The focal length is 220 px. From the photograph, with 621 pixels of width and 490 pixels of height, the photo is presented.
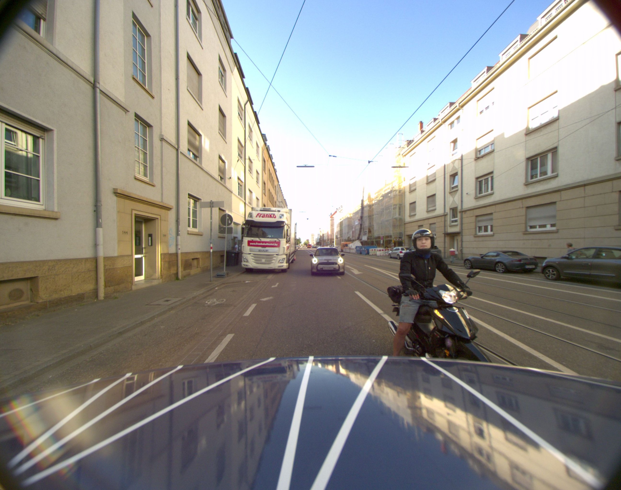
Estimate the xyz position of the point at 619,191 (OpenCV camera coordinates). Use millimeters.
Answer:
(14279, -2605, 10102)

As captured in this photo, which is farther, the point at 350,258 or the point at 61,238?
the point at 350,258

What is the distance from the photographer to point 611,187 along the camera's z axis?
10381 mm

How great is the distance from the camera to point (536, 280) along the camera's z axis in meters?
10.3

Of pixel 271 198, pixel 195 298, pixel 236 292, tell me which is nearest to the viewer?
pixel 195 298

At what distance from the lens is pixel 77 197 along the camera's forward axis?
5120 millimetres

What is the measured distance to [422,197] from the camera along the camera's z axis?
26.8m

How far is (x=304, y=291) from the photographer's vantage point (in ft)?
26.1

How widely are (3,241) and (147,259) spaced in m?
4.00

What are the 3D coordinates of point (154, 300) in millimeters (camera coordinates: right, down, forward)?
(-4488, 1513, 6212)

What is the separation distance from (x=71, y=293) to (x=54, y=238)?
1.27m

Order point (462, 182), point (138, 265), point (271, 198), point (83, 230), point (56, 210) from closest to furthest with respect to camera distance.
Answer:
point (56, 210)
point (83, 230)
point (138, 265)
point (462, 182)
point (271, 198)

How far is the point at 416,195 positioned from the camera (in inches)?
1107

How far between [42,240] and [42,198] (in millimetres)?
903

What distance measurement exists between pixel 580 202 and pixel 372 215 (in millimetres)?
30867

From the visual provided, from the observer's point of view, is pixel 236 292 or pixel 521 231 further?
pixel 521 231

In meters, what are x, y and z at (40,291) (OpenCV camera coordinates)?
(-5.42, 0.88, 4.36)

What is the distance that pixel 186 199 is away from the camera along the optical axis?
987 centimetres

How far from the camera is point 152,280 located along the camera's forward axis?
782 cm

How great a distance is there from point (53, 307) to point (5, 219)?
75.0 inches

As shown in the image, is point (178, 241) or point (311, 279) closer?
point (178, 241)

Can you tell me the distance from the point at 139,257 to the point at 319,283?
6779 mm

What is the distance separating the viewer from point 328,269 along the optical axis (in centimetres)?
1043
